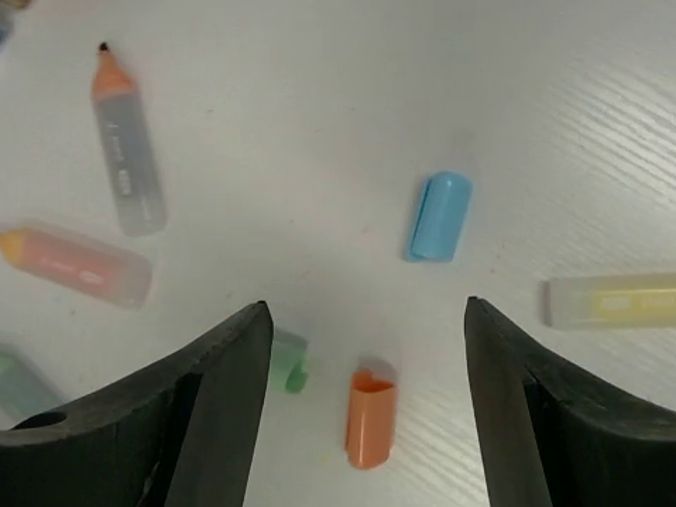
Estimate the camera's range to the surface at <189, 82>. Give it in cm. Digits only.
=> 30.7
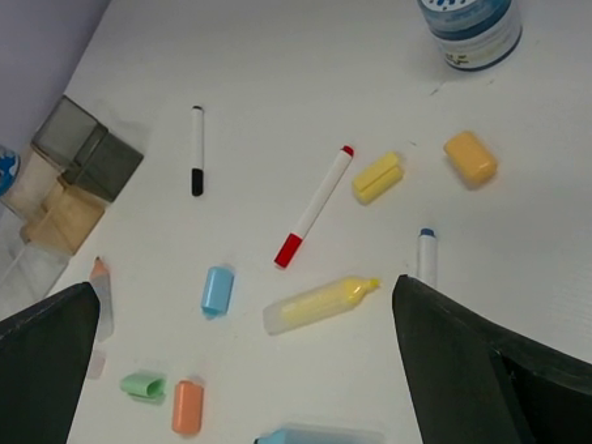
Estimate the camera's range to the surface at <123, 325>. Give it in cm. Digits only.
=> 53.6
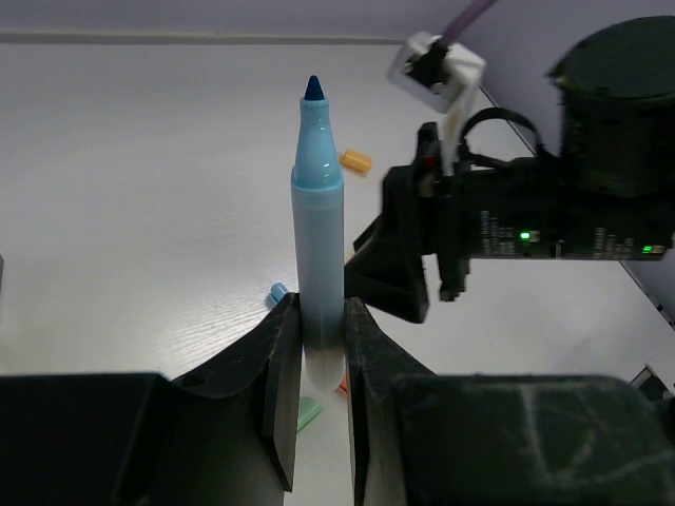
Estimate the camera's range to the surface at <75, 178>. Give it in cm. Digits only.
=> 42.2
